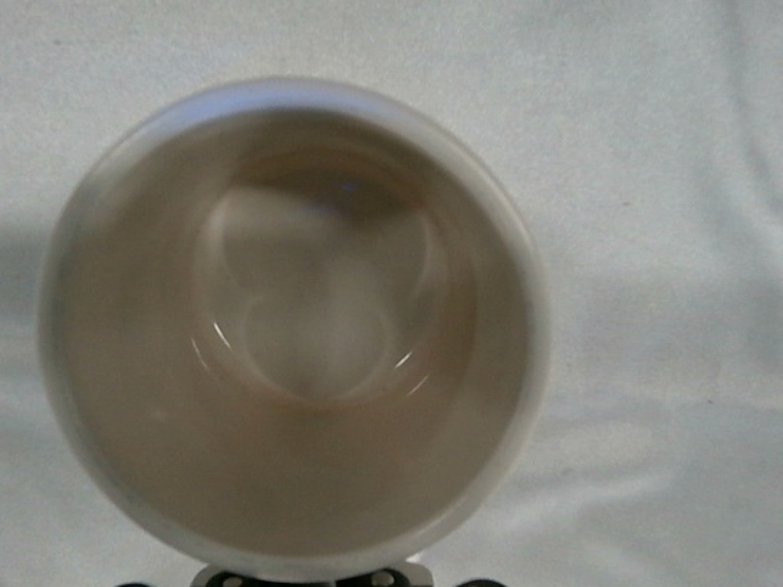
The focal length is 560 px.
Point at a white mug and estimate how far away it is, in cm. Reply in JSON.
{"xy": [292, 315], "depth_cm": 17.8}
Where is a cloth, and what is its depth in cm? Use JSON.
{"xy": [640, 118], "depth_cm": 18.1}
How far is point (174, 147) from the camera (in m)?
0.120
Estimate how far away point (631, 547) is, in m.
0.216
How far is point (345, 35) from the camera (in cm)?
18.4
